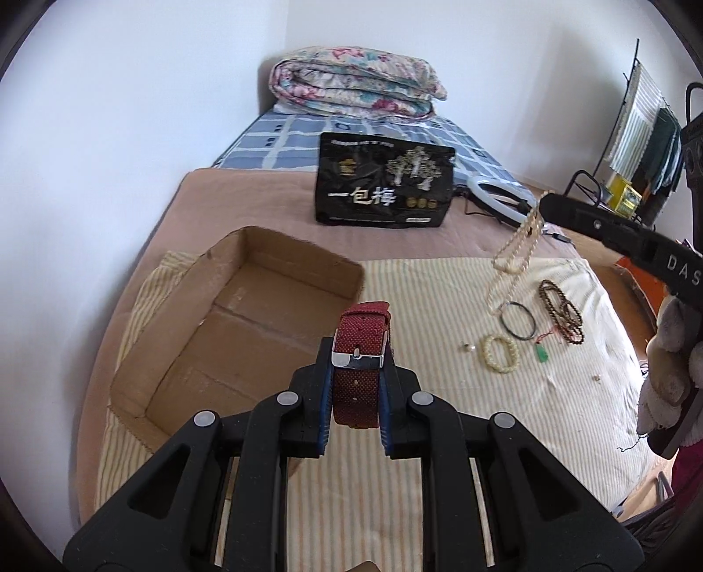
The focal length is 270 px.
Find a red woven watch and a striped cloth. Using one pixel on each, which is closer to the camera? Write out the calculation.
Red woven watch: at (362, 336), depth ~ 10.6 cm
Striped cloth: at (355, 503), depth ~ 18.4 cm
Depths: 10.6 < 18.4
Answer: red woven watch
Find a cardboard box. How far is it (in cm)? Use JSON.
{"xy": [250, 312], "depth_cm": 29.5}
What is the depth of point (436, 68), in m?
1.17
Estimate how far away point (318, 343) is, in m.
0.28
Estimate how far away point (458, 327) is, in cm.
33.4
